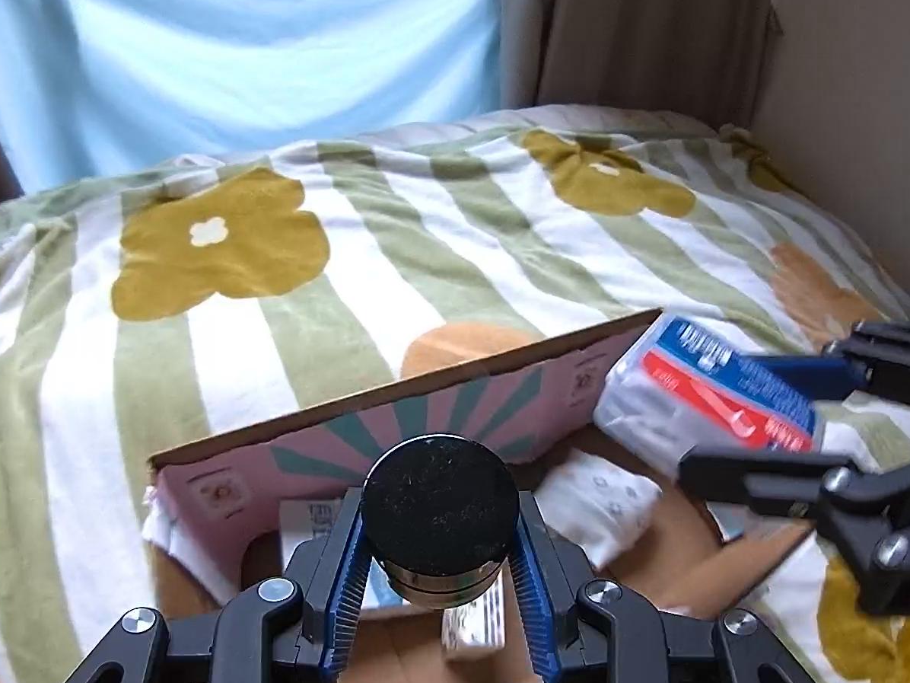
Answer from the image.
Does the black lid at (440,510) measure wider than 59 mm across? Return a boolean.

False

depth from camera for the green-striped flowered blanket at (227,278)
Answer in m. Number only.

0.414

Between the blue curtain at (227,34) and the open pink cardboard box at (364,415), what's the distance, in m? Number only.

0.848

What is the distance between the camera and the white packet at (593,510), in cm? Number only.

25.3

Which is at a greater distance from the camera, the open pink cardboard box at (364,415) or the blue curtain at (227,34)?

blue curtain

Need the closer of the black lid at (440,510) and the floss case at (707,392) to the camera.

black lid

